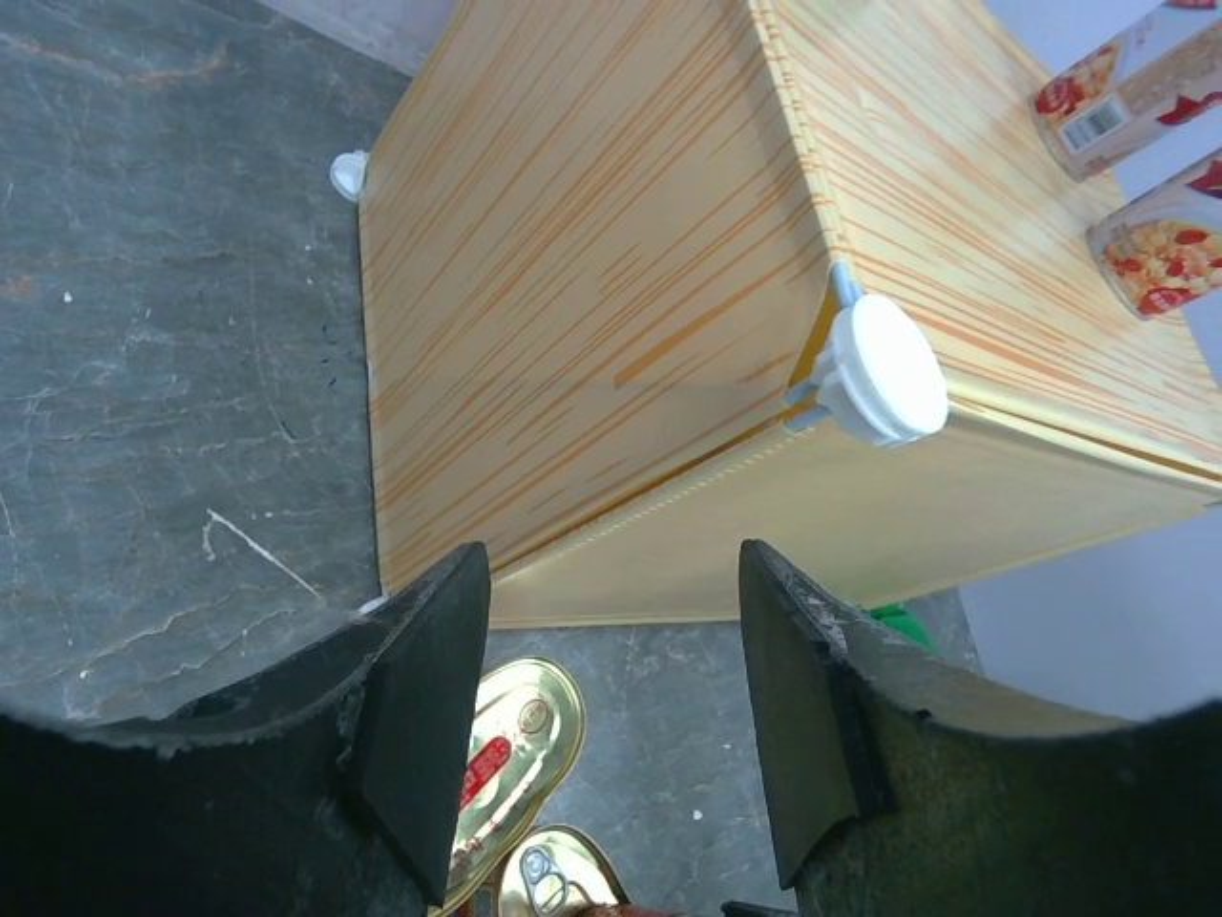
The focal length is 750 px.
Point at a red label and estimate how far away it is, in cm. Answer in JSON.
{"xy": [489, 759], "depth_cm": 36.1}
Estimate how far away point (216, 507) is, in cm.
36.2
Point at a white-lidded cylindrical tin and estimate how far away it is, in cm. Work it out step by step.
Position in the image: (1142, 85)
Endpoints: (1111, 38), (1169, 128)
Apparent span = sqrt((1169 - 1111)^2 + (128 - 38)^2) = 107 px
True span ≈ 6.2 cm
Depth = focal length * true span / apparent span = 750 * 6.2 / 107 = 43.5 cm
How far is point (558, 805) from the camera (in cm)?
41.8
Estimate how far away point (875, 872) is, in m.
0.07
